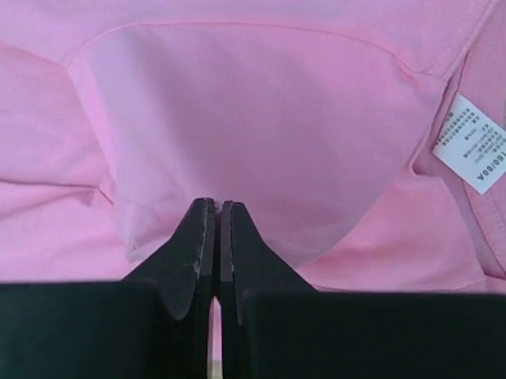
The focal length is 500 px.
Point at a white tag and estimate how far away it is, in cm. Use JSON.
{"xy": [475, 147], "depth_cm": 24.5}
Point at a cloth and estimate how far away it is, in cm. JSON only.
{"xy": [35, 95], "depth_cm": 33.1}
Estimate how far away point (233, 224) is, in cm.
11.8
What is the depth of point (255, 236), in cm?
11.2
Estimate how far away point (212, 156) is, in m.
0.259
